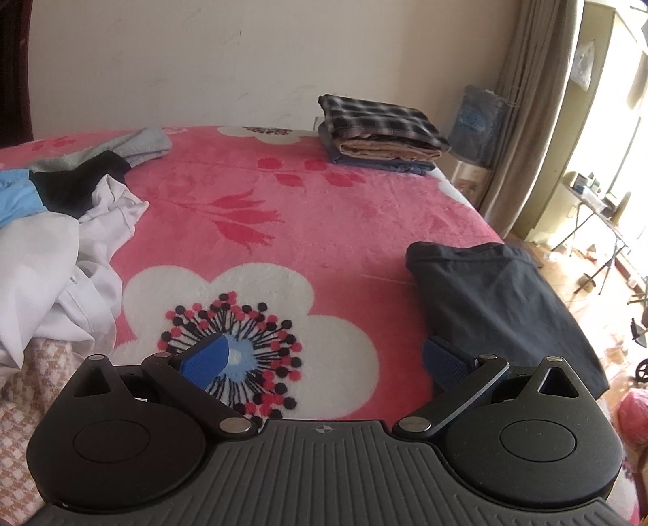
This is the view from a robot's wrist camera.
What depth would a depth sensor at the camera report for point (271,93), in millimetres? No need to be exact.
About 1190 millimetres
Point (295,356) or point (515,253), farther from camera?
Point (515,253)
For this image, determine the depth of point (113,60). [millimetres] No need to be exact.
About 900 millimetres
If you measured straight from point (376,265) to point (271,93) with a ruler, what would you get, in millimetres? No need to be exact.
About 1174 millimetres
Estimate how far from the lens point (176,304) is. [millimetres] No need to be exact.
About 263 millimetres
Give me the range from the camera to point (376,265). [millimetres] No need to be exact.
About 360 millimetres
